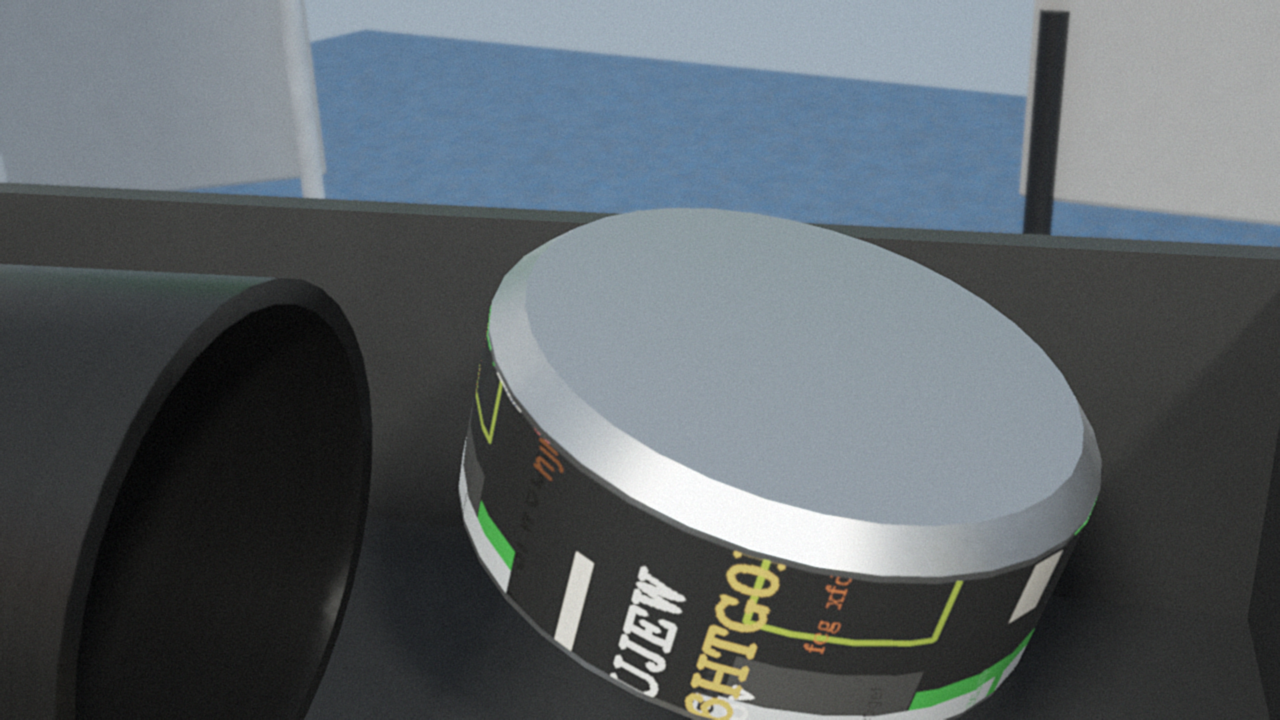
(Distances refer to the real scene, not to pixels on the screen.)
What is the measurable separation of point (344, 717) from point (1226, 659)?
160mm

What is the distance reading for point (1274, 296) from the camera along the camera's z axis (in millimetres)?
239

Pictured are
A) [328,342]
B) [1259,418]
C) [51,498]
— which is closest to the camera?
[51,498]

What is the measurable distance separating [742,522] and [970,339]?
2.41 inches

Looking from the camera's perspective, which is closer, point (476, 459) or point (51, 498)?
point (51, 498)

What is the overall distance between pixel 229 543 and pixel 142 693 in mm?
23

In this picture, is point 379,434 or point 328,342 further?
point 379,434

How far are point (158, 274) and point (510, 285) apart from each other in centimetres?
4.8

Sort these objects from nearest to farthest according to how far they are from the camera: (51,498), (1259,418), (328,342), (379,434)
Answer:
(51,498) → (328,342) → (1259,418) → (379,434)

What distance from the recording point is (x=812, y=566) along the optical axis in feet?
0.501

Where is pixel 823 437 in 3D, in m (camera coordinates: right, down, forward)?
(0.022, 0.009, 0.168)

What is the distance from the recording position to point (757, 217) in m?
0.218

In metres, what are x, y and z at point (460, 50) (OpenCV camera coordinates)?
(-0.732, -1.262, 5.631)

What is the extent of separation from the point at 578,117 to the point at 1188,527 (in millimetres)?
4315

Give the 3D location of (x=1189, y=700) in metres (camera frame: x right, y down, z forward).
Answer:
(0.096, 0.059, 0.241)

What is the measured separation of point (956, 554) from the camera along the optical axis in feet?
0.516

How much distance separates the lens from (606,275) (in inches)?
7.51

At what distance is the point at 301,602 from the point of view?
0.628ft

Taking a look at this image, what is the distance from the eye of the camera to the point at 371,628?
0.886 ft

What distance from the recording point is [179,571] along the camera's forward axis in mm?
193

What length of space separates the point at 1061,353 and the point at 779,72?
4.904 m

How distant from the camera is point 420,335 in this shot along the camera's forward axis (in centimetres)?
28.8
